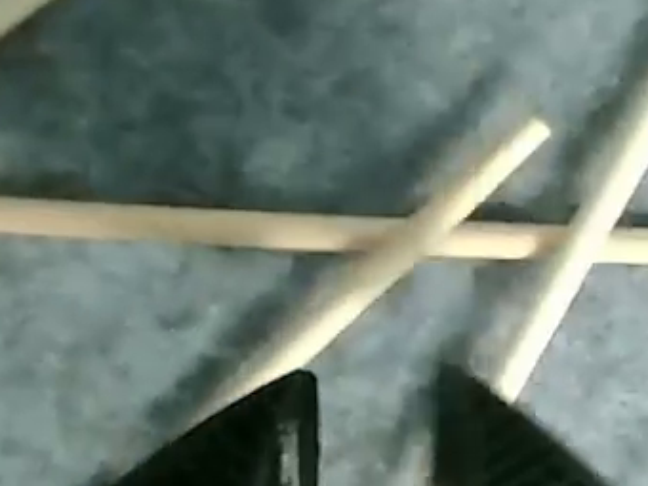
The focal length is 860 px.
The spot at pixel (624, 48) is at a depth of 124 millimeters.
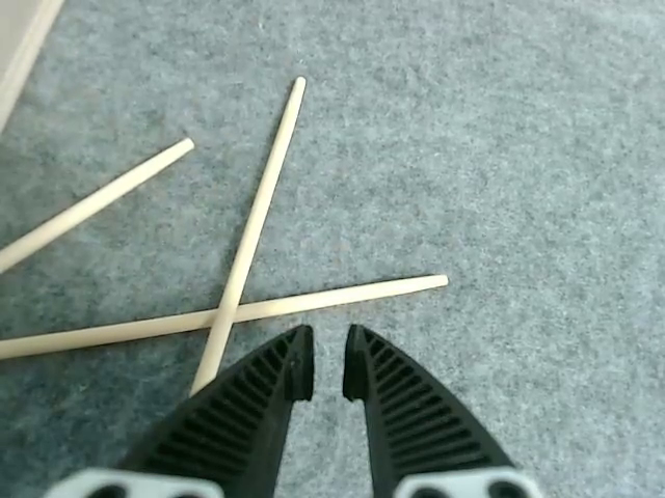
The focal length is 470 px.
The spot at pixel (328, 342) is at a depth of 164 millimeters.
